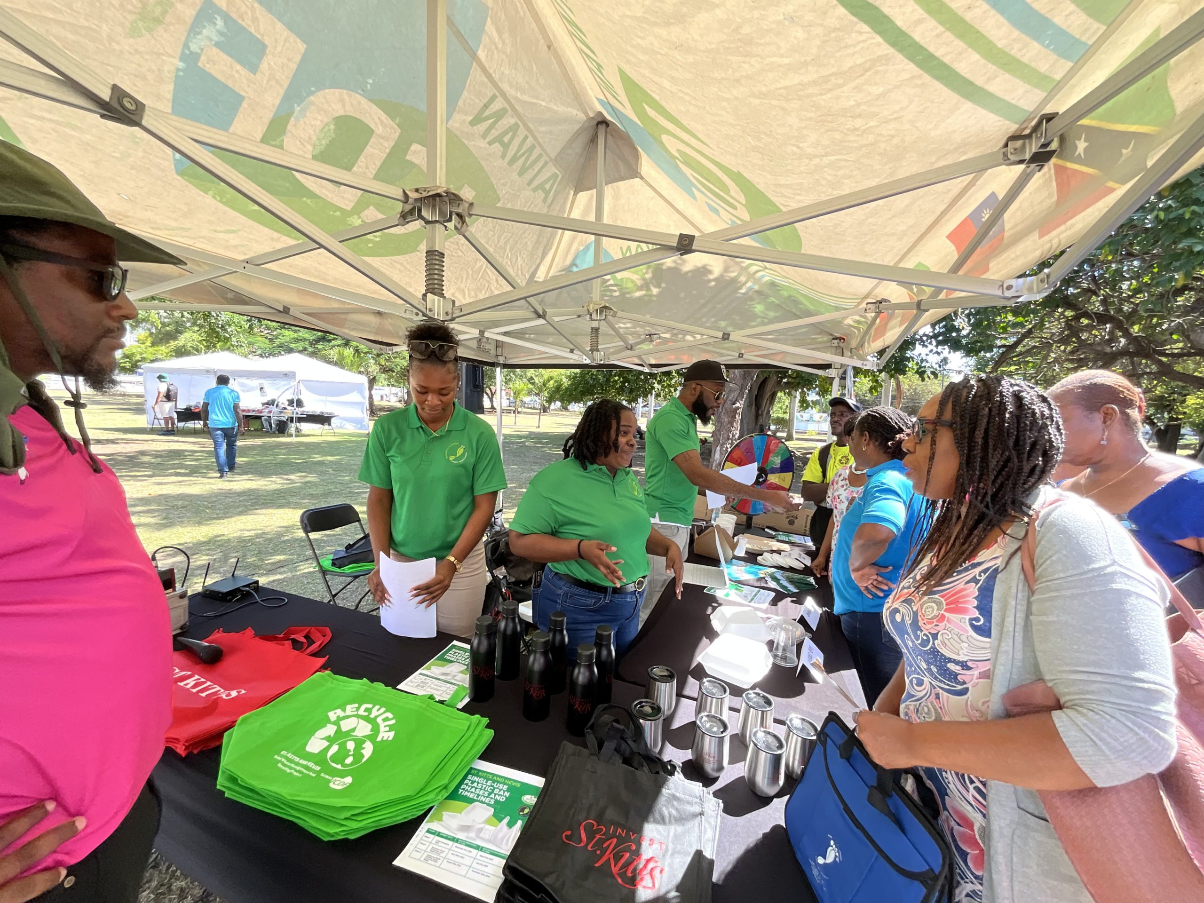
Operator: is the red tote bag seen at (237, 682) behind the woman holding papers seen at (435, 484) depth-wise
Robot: No
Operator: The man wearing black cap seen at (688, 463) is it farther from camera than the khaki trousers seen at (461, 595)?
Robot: Yes
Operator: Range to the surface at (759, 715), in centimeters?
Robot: 116.2 centimeters
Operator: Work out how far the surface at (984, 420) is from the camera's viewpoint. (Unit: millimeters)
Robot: 946 millimeters
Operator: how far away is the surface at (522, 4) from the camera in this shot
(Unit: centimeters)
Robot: 149.0 centimeters
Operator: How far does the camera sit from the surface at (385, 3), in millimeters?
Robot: 1361 millimeters
